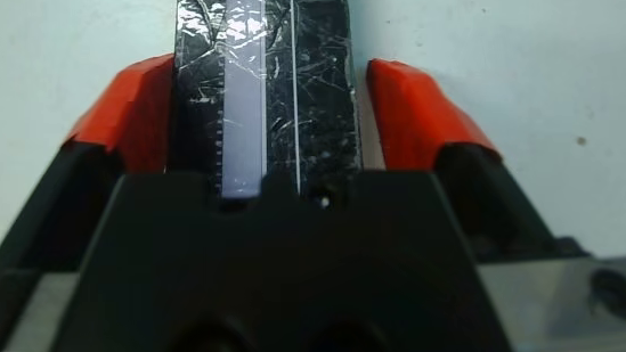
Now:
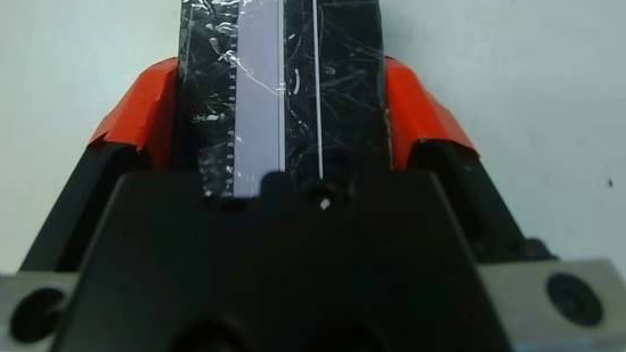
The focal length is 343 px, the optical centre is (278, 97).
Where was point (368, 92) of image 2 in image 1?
moved
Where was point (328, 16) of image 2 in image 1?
moved
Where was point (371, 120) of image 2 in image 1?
moved
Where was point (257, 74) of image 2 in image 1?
moved
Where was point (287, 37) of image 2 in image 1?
moved
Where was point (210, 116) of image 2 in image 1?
moved
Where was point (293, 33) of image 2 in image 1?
moved
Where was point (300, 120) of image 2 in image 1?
moved
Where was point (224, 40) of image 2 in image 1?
moved
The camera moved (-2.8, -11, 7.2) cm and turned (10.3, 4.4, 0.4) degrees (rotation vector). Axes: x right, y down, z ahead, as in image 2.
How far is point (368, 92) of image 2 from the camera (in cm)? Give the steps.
Same point in image 1: it moved, so can't triangulate
Depth: about 10.0 cm
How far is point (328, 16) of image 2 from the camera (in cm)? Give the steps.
Same point in image 1: it moved, so can't triangulate
Depth: about 10.8 cm
